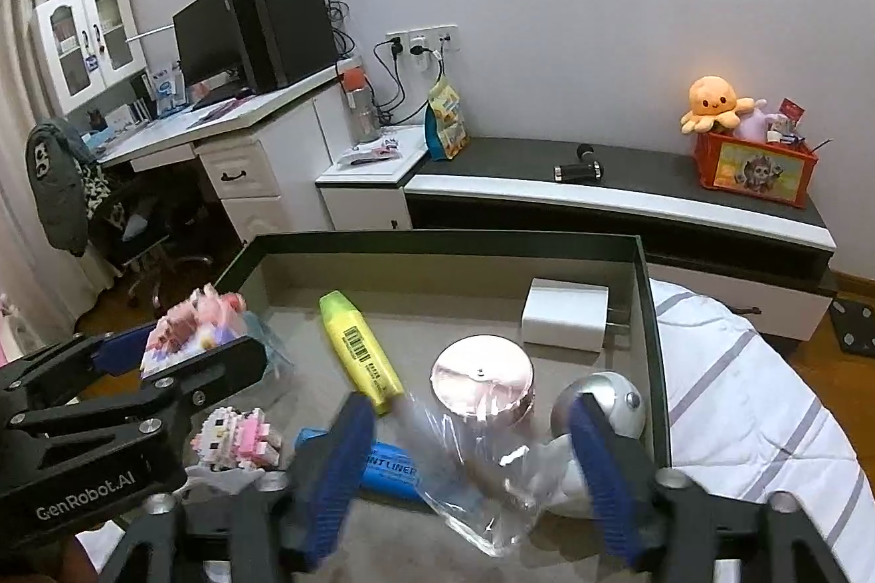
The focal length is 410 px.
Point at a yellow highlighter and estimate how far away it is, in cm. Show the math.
Position in the image: (361, 354)
Endpoints: (341, 362), (377, 341)
Span in the image = √((377 − 341)² + (362 − 341)²) = 42 px
True span ≈ 2.5 cm
Distance from the camera = focal length × true span ÷ span in the image = 410 × 2.5 ÷ 42 = 24.4 cm
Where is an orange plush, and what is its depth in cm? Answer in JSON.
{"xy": [711, 96], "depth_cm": 78.7}
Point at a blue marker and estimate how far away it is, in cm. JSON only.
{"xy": [390, 474], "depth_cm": 18.1}
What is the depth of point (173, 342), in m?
0.142
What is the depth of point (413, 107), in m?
1.257
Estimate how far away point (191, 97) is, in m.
1.462
